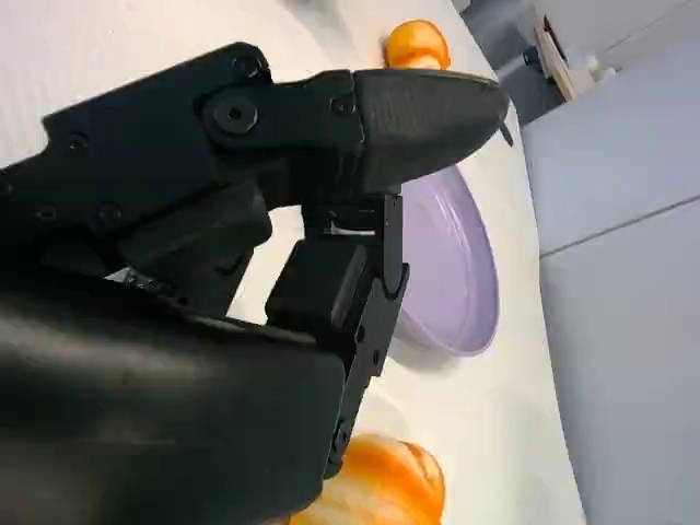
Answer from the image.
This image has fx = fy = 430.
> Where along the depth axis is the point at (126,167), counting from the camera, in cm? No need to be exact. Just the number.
7
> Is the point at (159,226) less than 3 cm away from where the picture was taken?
No
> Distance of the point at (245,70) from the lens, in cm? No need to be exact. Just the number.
7
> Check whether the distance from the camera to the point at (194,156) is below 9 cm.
Yes
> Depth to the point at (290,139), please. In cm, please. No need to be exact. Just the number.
7
